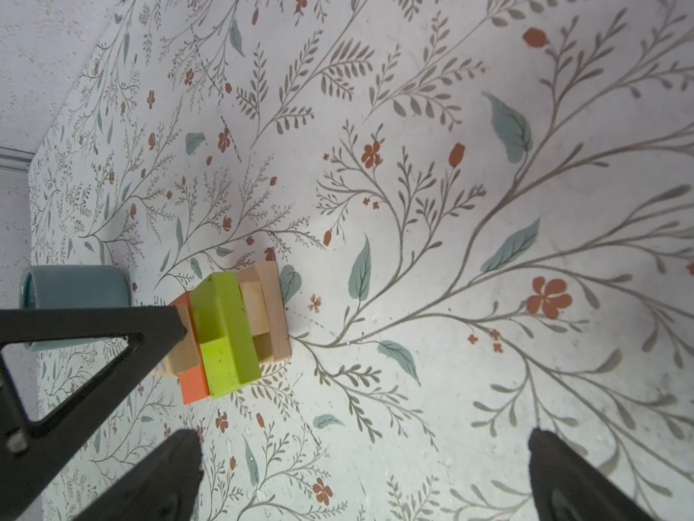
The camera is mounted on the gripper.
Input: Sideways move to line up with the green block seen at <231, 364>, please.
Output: left by 6.9 cm
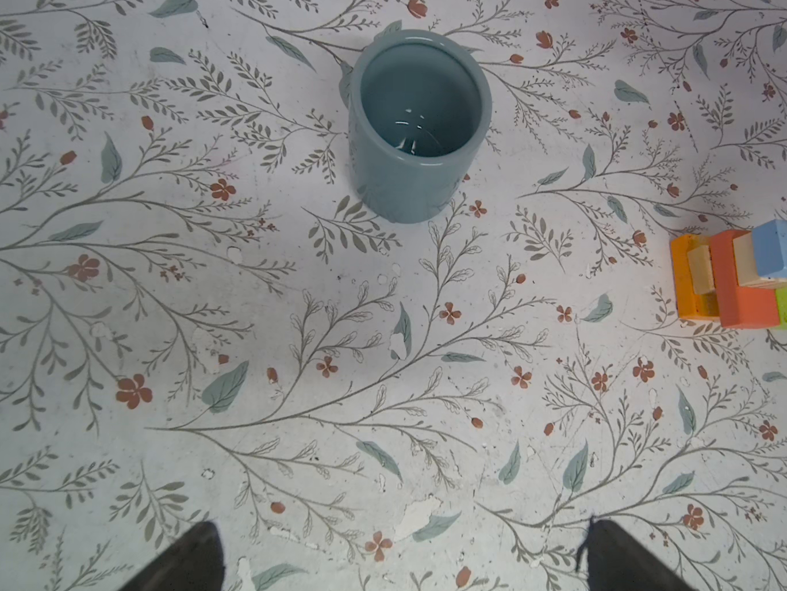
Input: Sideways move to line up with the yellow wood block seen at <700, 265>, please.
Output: right by 20.9 cm
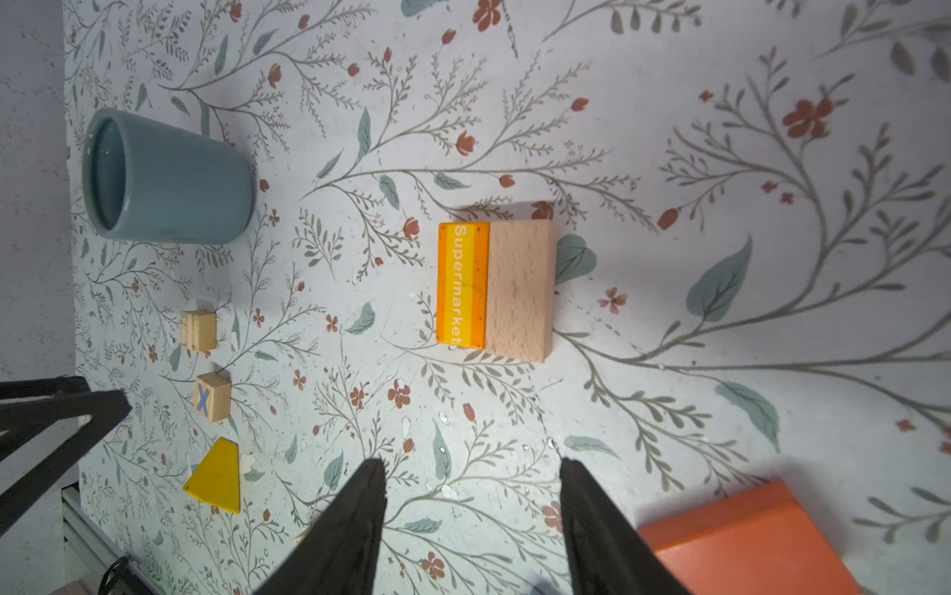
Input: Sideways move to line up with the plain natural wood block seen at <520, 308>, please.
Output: right by 2.4 cm
